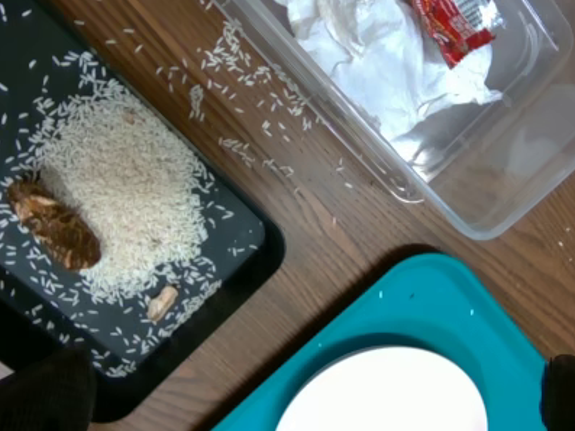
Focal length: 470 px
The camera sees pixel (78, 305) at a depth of 0.342 m.
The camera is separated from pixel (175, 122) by 0.327 m.
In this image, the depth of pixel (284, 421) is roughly 0.368 m.
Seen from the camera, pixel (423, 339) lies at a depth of 0.384 m.
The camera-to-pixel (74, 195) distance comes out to 0.323 m.
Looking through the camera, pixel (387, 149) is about 0.278 m away.
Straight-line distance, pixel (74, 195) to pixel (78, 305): 0.079 m.
